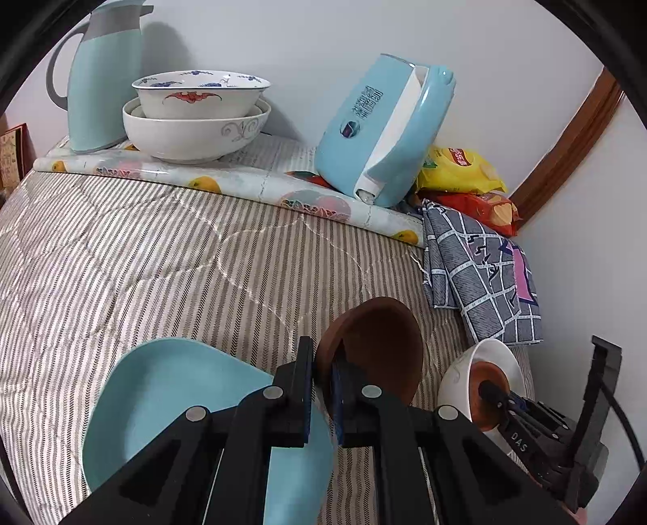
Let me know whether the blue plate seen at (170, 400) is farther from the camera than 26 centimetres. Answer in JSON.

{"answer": false}

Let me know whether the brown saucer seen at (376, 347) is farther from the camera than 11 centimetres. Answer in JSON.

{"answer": true}

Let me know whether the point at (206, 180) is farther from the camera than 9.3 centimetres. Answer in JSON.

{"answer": true}

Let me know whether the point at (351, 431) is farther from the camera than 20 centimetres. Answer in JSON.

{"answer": false}

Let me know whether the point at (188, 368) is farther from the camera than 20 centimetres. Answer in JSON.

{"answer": false}

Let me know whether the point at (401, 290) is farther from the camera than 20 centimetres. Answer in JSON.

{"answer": true}

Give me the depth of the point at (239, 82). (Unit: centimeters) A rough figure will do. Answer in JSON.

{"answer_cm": 26}

